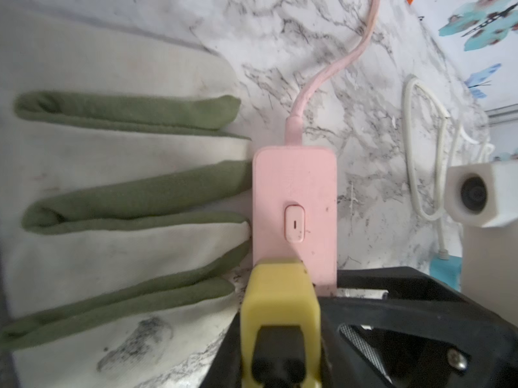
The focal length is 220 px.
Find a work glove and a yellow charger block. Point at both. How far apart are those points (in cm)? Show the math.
Work glove: pixel (104, 108), depth ≈ 8.5 cm
Yellow charger block: pixel (279, 298), depth ≈ 6.6 cm
Difference in the image plane ≈ 9.2 cm
Depth difference = 8.5 − 6.6 = 1.9 cm
Straight-line distance = √(difference in the image plane² + depth difference²) = √(9.2² + 1.9²) = 9.4 cm
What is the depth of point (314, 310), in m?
0.07
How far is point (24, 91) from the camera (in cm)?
7.3
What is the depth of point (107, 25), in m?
0.09
